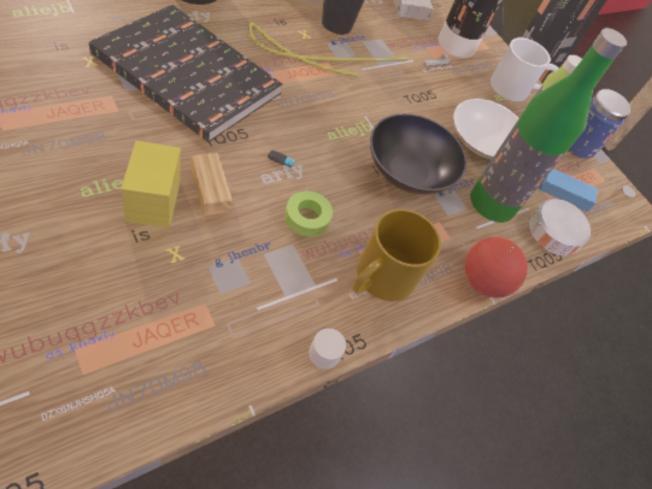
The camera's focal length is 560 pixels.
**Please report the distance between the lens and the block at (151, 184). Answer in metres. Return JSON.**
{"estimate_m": 0.651}

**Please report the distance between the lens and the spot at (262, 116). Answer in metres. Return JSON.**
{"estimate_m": 0.836}

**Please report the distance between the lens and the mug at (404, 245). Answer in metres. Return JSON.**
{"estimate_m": 0.733}

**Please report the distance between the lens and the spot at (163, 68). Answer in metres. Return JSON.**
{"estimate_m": 0.820}

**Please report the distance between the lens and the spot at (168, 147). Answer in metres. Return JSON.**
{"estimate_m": 0.686}

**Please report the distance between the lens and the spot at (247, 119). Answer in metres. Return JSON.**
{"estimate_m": 0.826}

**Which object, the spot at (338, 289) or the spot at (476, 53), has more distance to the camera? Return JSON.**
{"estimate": "spot at (476, 53)"}

